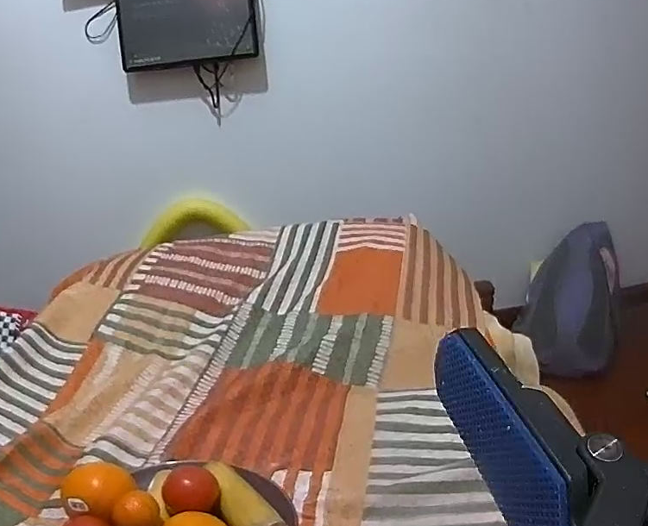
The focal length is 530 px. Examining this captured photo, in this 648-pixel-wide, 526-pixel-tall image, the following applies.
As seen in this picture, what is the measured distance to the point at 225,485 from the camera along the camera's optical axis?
414 mm

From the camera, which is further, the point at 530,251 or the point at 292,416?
the point at 530,251

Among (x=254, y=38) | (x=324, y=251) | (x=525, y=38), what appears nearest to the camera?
(x=324, y=251)

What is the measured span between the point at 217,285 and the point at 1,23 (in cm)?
123.2

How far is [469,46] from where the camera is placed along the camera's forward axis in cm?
145.0

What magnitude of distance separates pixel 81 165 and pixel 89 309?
95.3 cm

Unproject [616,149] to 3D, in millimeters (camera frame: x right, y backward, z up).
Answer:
(1020, -1602, 337)

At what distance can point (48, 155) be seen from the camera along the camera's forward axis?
4.841 feet

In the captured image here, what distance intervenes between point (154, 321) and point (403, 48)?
1.11 metres

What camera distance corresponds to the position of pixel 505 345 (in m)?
0.71

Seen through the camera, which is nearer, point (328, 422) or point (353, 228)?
point (328, 422)

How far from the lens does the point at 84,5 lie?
1.32 meters

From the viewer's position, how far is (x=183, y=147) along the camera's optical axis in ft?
4.94

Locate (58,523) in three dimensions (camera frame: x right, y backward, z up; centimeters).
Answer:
(-21.6, -38.7, -24.0)

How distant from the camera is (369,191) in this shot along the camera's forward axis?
1.59 m

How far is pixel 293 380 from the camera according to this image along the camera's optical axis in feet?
2.04

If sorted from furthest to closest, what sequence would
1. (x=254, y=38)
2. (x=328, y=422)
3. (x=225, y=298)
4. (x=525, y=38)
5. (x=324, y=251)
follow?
(x=525, y=38) → (x=254, y=38) → (x=324, y=251) → (x=225, y=298) → (x=328, y=422)

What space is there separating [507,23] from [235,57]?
831 mm

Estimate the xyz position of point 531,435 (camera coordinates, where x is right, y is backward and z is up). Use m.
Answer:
(0.035, -0.080, -0.029)

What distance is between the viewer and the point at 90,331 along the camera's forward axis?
685mm

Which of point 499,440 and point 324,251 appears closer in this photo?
point 499,440

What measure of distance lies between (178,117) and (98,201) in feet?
1.22

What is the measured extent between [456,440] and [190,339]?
0.38 m
